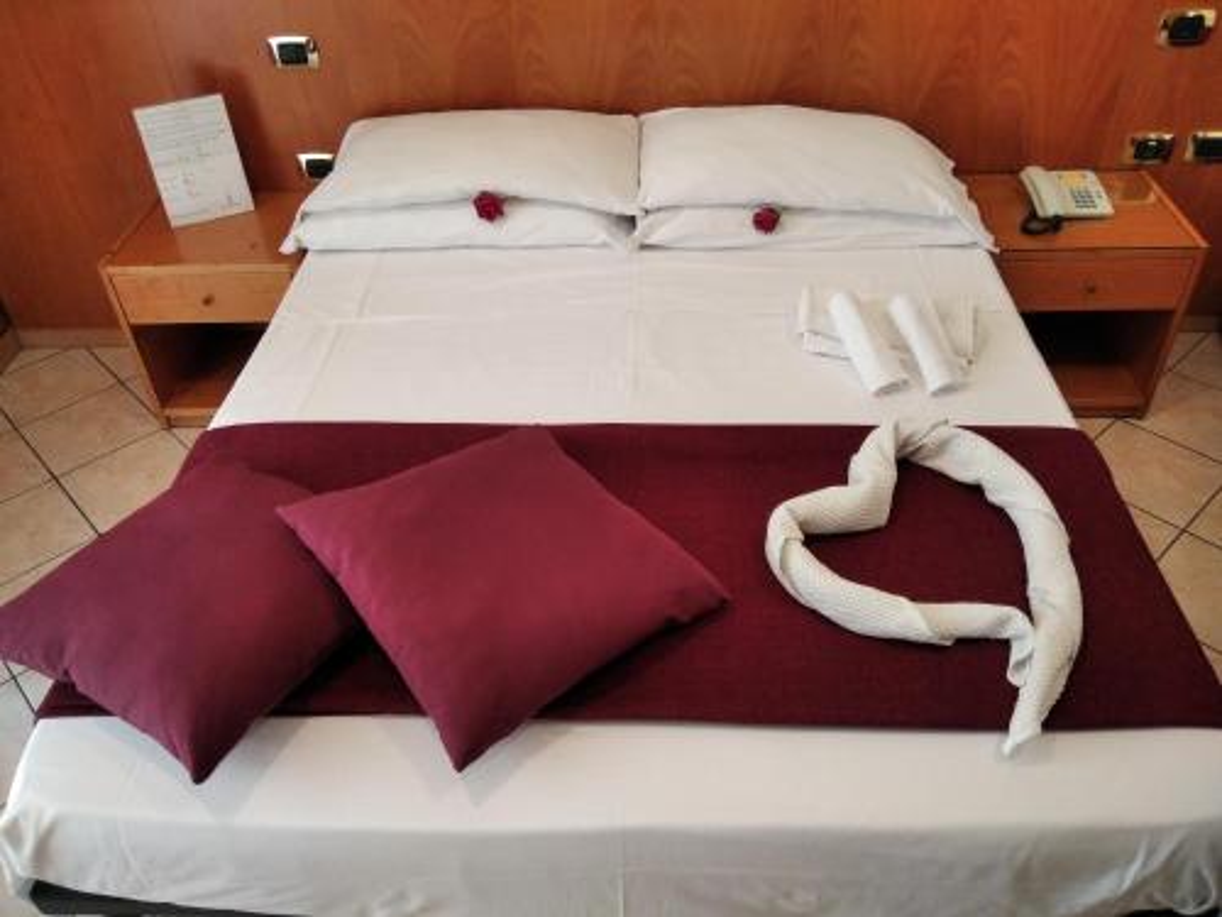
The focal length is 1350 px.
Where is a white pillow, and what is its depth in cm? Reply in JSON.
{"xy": [458, 228], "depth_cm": 279.5}
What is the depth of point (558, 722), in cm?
193.4
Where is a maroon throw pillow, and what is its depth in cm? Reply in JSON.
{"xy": [499, 580], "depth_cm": 195.2}
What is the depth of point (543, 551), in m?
1.99
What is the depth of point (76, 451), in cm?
315.3
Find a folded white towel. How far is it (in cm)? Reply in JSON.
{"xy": [942, 619], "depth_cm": 197.6}
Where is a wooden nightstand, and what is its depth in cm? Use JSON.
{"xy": [1098, 287], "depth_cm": 286.5}
